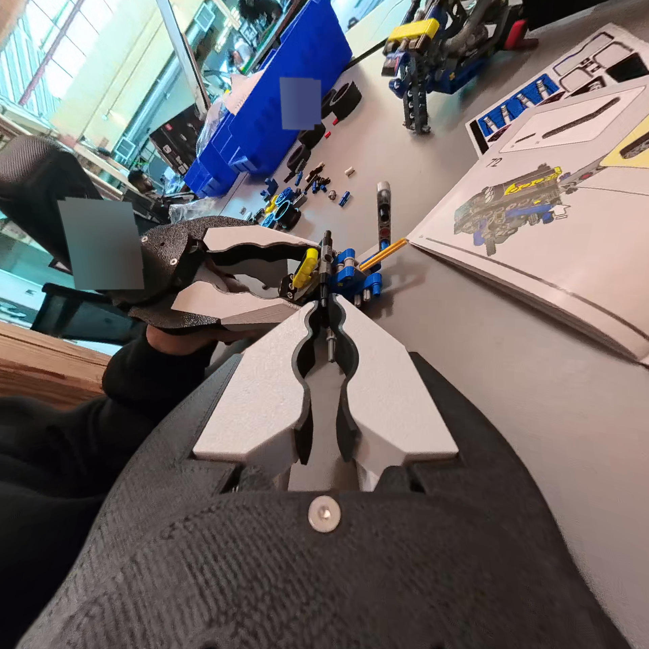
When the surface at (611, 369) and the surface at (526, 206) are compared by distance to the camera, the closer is the surface at (611, 369).
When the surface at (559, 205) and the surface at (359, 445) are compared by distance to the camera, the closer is the surface at (359, 445).
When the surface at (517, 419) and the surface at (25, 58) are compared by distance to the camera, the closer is the surface at (517, 419).
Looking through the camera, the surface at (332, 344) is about 16.3 cm away.
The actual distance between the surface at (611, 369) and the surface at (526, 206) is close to 7.9 cm.
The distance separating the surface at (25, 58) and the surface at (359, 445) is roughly 690.1 cm.
